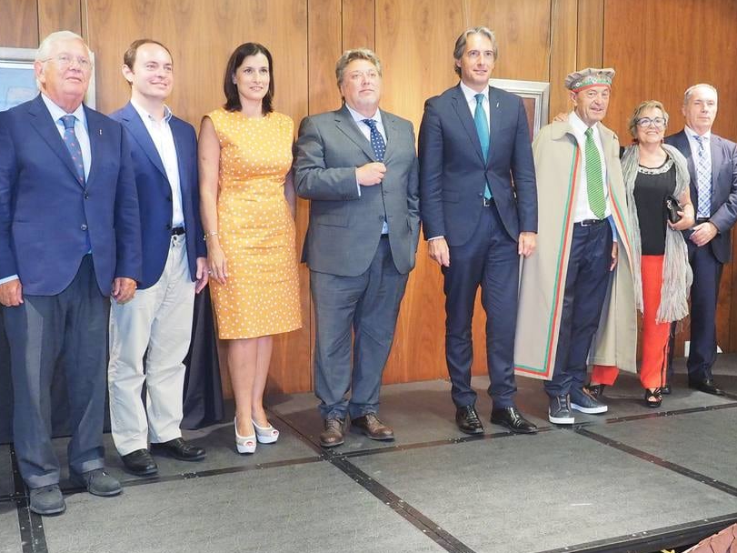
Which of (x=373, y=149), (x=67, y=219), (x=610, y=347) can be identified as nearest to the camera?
(x=67, y=219)

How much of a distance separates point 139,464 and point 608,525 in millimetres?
1666

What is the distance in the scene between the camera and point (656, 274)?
4089 millimetres

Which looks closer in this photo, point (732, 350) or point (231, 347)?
point (231, 347)

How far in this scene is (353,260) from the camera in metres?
3.39

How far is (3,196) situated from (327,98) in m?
2.19

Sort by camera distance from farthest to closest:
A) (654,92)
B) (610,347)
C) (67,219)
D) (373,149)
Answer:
(654,92) > (610,347) > (373,149) > (67,219)

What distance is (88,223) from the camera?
277 centimetres

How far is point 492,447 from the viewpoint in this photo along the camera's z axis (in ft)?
11.6

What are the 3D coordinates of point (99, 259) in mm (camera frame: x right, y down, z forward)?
(-883, -55, 2810)

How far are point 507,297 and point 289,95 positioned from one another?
62.9 inches

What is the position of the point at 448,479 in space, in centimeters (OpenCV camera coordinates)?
(29, 75, 313)

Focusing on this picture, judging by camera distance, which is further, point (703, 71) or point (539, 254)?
point (703, 71)

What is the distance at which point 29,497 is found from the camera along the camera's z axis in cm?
285

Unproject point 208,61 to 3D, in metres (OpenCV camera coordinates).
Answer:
(-0.79, -1.06, 4.23)

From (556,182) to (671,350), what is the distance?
1289 millimetres

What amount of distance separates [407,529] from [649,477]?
1.06 m

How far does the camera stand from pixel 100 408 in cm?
293

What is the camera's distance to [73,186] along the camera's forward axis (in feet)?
8.96

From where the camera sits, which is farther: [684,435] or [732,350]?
[732,350]

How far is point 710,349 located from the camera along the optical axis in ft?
14.6

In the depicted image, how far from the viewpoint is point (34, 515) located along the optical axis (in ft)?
9.10

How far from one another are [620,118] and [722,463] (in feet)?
8.39
